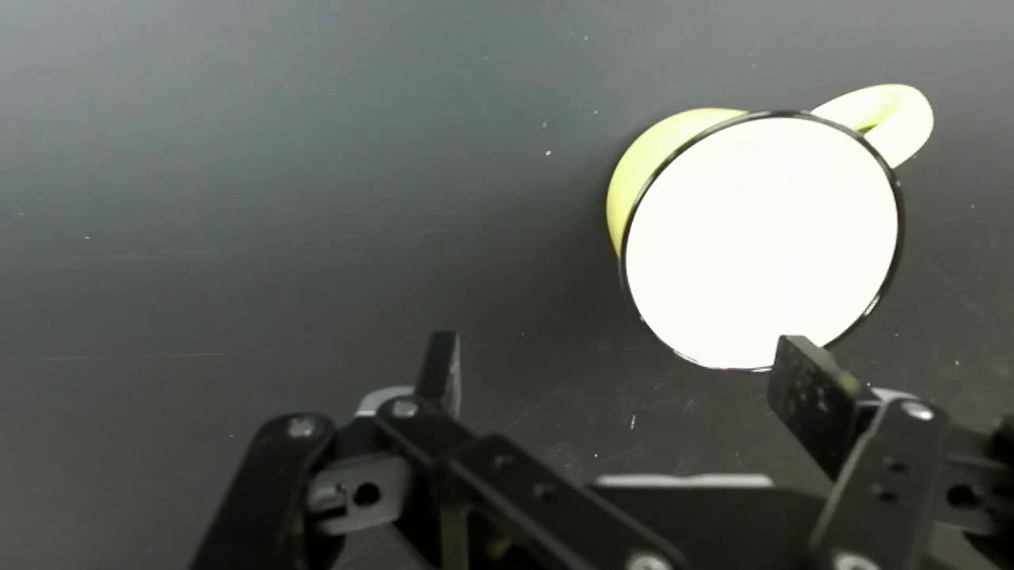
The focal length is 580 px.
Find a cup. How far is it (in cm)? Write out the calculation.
Position in the image: (761, 237)
Edges: (617, 253), (902, 216)
Size in the image = √((902 - 617)² + (253 - 216)²) = 287 px
Actual size ≈ 9.7 cm
Depth = focal length × actual size / size in the image = 580 × 9.7 / 287 = 19.6 cm
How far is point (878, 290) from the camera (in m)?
0.209
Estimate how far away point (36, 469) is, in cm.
34.7
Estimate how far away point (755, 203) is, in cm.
19.3
